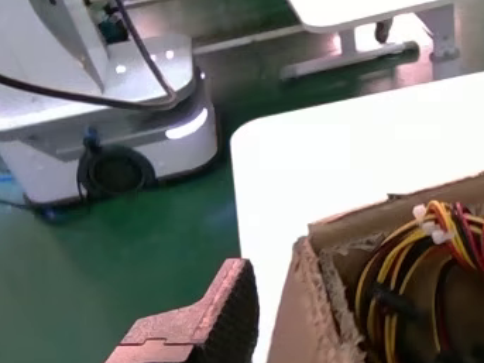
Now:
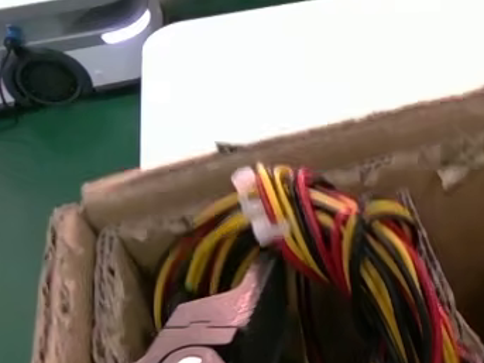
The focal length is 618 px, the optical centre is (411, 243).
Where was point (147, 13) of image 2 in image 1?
[204, 111]
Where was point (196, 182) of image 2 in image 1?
[376, 218]
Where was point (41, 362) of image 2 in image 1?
[317, 314]
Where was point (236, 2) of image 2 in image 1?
[282, 97]
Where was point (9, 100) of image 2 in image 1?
[83, 193]
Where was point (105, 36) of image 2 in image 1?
[168, 132]
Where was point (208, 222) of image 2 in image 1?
[392, 239]
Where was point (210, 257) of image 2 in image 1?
[394, 261]
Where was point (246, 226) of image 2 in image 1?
[420, 239]
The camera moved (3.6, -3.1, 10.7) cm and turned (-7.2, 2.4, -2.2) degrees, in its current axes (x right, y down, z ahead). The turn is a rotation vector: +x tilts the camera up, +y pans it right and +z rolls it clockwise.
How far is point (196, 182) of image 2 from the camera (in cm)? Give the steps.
In image 1: (376, 218)
Lens distortion: small
Without the rotation = (376, 218) rotated by (7.2, -2.4, 2.2) degrees = (352, 137)
Shift in x = 352 - 196 = 156 px
Pixels from centre = 352 - 411 = -59 px
Depth = (focal length × move right - pixels from centre × move ahead) / shift = (618 × 3.6 - (-59) × 10.7) / 156 = (2224.8 - (-631.3)) / 156 = 2856.1 / 156 = 18.3 cm
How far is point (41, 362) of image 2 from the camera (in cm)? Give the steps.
In image 1: (317, 314)
Lens distortion: small
Without the rotation = (317, 314) rotated by (7.2, -2.4, 2.2) degrees = (290, 232)
Shift in x = 290 - 41 = 249 px
Pixels from centre = 290 - 411 = -121 px
Depth = (focal length × move right - pixels from centre × move ahead) / shift = (618 × 3.6 - (-121) × 10.7) / 249 = (2224.8 - (-1294.7)) / 249 = 3519.5 / 249 = 14.1 cm
